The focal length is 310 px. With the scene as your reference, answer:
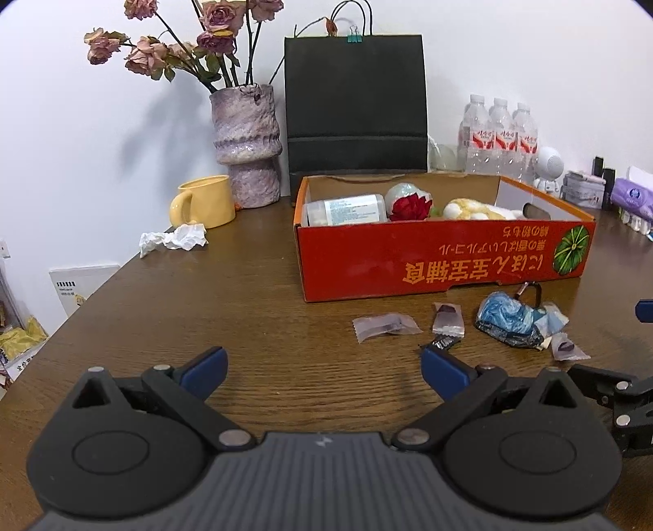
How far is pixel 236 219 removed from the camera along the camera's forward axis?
20.58 inches

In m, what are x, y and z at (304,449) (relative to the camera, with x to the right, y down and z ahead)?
(-0.004, 0.037, 0.056)

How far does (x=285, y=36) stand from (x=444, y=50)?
346mm

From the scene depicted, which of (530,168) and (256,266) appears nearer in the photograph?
(256,266)

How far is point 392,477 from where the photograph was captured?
4.7 cm

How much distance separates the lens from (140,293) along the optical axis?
1.013 ft

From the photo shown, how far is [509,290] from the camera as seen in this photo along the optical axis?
10.29 inches

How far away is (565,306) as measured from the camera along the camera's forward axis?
9.01 inches

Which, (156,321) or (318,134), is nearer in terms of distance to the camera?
(156,321)

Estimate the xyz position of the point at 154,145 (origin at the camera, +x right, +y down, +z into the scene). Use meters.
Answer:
(-0.425, -0.319, 0.623)

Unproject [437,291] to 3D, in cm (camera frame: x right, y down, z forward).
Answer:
(10.4, 1.7, 27.1)

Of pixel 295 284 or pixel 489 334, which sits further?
pixel 295 284

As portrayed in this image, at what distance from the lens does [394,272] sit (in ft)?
0.841

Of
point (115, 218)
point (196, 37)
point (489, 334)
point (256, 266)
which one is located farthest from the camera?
point (115, 218)

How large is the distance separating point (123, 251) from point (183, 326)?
27.71 inches

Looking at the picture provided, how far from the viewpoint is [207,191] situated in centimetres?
46.2

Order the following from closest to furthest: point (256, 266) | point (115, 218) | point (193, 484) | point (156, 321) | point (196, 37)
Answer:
point (193, 484), point (156, 321), point (256, 266), point (196, 37), point (115, 218)

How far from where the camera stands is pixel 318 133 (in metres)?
0.504

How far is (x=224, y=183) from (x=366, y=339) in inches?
15.10

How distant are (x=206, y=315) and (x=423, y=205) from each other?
0.268 m

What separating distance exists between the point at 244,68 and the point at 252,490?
2.346ft

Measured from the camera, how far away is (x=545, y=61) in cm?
46.5

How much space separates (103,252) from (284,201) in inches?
24.86
